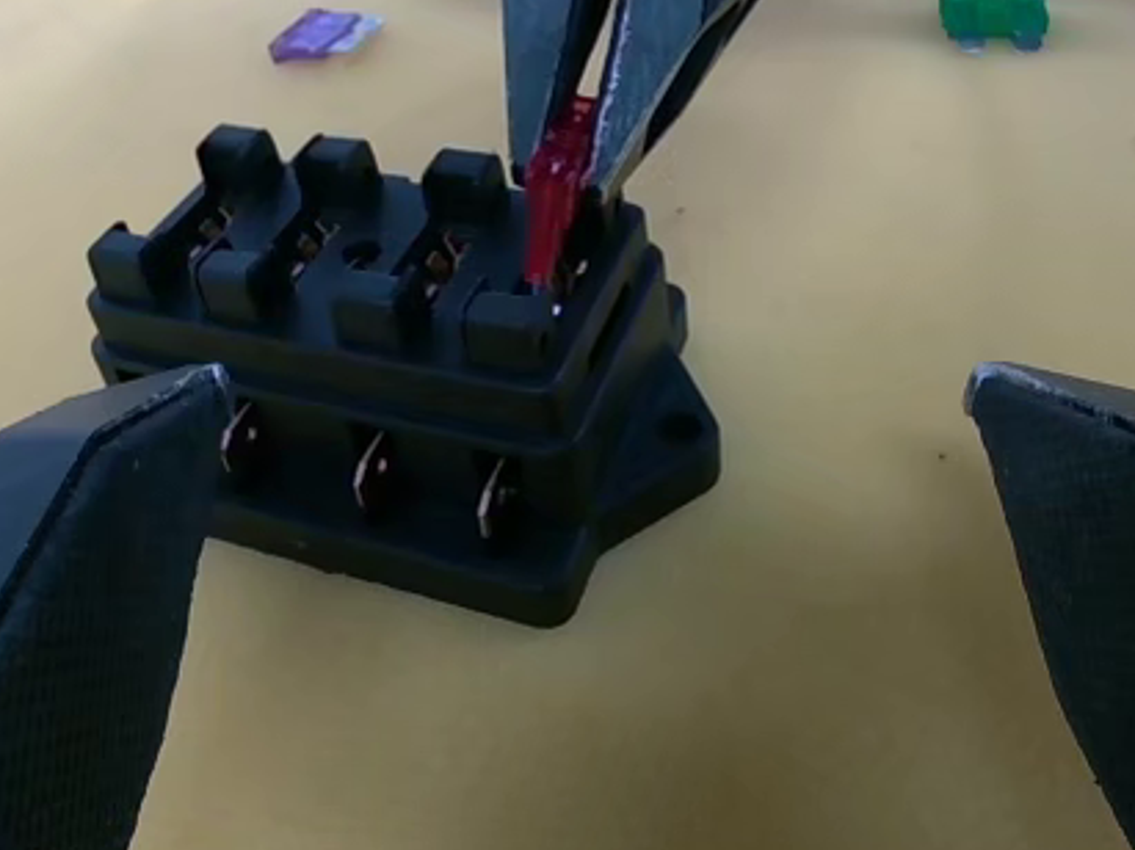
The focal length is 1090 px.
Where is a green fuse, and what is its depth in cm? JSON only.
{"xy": [1014, 12], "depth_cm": 20.2}
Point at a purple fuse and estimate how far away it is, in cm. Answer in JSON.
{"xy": [321, 34], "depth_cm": 23.5}
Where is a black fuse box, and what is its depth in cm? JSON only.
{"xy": [451, 434], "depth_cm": 11.8}
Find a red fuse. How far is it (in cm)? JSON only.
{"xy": [561, 158], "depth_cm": 11.4}
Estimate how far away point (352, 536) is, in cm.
12.5
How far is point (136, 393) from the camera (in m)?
0.09
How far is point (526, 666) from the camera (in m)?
0.12
